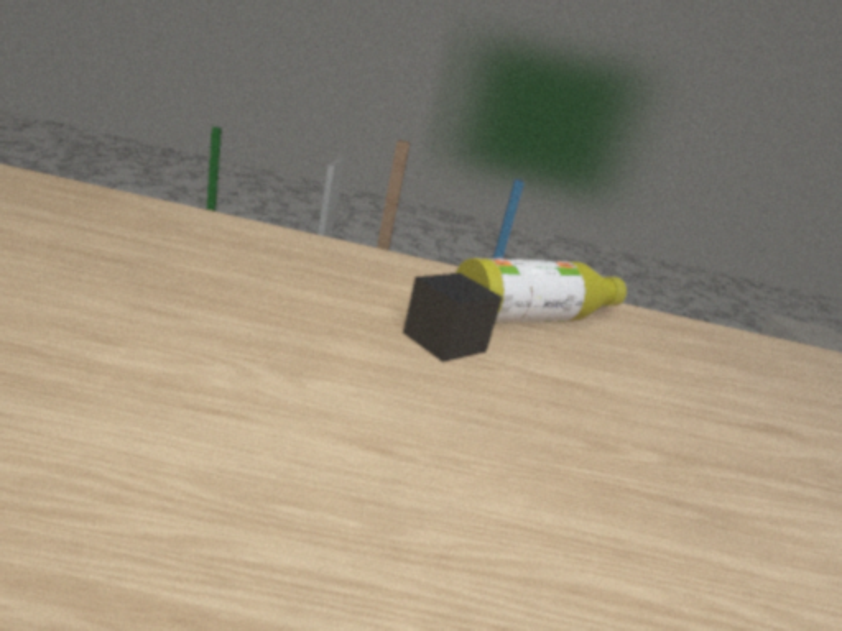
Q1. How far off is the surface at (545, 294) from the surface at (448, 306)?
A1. 12.4 centimetres.

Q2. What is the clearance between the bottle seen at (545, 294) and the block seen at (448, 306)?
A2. 1.7 centimetres.

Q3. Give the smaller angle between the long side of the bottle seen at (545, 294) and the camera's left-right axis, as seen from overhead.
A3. 28°.

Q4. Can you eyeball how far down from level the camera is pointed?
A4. 23°.

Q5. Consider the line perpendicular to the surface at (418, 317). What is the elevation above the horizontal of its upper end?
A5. 0°.

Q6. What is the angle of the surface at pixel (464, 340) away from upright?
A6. 0°.

